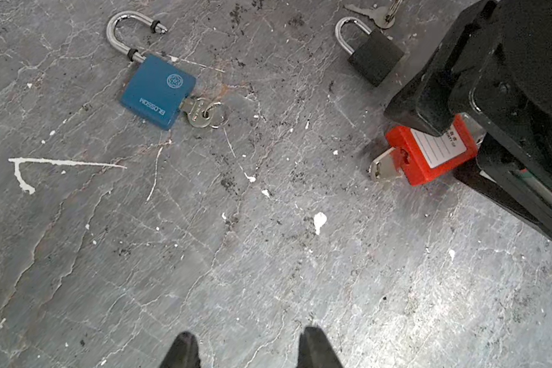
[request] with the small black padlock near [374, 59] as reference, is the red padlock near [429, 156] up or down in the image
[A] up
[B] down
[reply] [B] down
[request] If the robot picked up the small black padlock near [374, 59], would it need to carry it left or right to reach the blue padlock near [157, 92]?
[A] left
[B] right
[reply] [A] left
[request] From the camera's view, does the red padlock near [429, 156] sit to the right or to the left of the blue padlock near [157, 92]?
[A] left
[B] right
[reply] [B] right
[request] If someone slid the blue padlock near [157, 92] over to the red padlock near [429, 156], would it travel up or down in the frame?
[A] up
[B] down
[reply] [B] down
